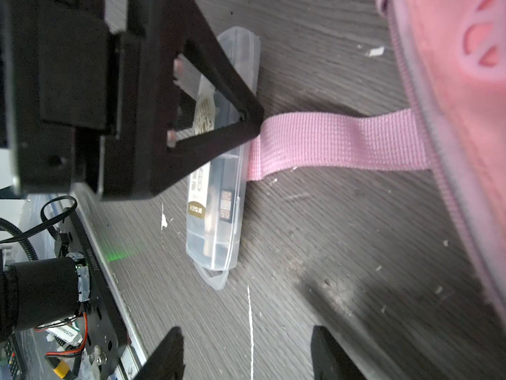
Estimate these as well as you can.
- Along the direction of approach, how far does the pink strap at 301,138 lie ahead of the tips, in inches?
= 2.2
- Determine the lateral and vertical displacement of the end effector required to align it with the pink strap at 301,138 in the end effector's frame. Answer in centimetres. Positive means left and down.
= [-2.7, -5.9]
